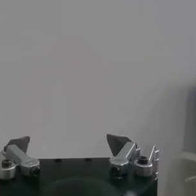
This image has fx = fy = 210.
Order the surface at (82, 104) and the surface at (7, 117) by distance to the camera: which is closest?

surface at (7, 117)

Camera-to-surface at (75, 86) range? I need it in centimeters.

63.5

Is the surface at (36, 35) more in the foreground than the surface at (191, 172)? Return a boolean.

True

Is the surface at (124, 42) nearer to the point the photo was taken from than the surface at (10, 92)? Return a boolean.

False

